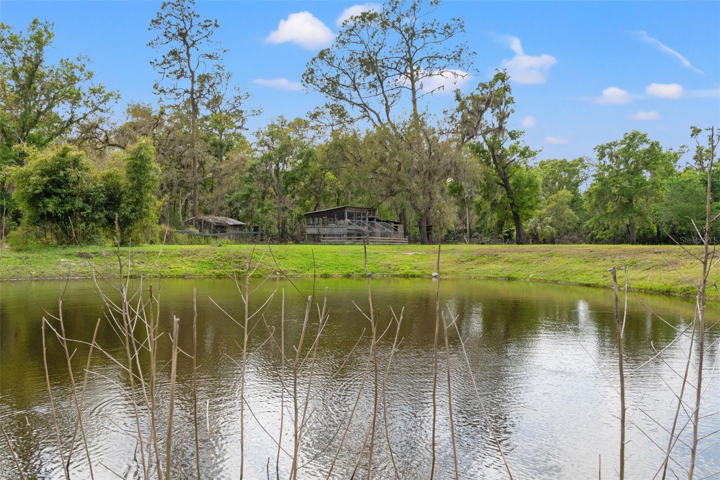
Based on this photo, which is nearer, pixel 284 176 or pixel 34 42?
pixel 34 42

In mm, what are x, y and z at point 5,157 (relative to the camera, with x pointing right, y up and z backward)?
(-20311, 4701, -28453)

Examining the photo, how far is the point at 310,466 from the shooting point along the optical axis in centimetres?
409

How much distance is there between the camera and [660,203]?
3581 cm

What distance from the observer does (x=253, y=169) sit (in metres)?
43.3

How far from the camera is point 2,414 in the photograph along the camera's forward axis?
4996mm

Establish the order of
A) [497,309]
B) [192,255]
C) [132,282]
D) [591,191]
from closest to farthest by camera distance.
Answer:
[497,309] < [132,282] < [192,255] < [591,191]

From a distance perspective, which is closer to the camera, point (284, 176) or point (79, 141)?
point (79, 141)

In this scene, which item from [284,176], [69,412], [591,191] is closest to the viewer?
[69,412]

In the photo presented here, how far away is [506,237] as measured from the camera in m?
49.8

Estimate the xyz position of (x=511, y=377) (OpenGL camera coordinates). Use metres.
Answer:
(2.04, -1.85, -6.69)

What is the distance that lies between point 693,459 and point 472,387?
415 cm

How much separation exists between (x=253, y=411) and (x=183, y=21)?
121 feet

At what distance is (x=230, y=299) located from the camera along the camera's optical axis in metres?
13.5

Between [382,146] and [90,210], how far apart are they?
19.1 m

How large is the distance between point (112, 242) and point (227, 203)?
73.8 feet

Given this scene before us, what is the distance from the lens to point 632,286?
1697 centimetres

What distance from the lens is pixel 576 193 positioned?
5862 cm

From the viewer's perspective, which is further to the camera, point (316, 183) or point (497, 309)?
point (316, 183)

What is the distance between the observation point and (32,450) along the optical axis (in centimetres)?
421

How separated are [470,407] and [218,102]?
3900 centimetres

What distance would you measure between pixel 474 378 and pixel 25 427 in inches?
200

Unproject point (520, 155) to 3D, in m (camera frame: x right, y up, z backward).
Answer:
(11.05, 5.80, -34.16)
